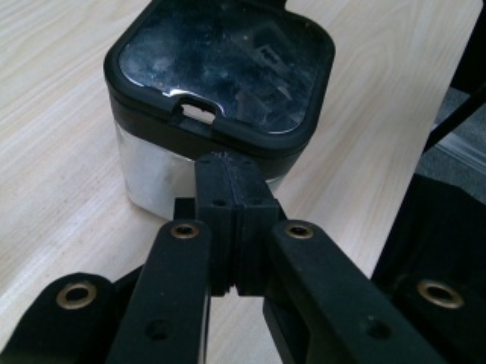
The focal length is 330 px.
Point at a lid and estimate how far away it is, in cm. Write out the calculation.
Location: (230, 56)
Endpoints: (123, 35), (321, 98)
Apparent span = √((321 - 123)² + (98 - 35)²) = 208 px
Actual span ≈ 7.1 cm
Depth = focal length · actual span / apparent span = 330 · 7.1 / 208 = 11.3 cm
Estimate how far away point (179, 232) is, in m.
0.076
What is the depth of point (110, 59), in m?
0.108
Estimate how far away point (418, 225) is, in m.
0.265
